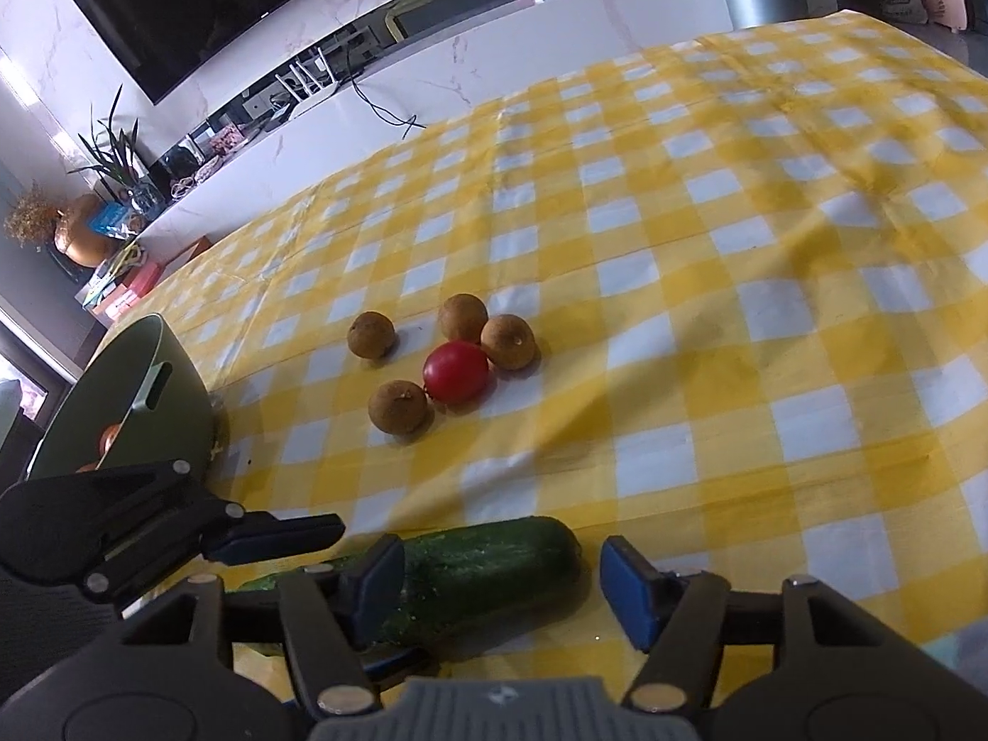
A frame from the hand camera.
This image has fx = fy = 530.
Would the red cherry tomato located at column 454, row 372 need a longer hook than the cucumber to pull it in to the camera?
yes

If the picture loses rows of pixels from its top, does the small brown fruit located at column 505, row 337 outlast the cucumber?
no

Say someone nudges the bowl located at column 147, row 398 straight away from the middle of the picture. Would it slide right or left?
left

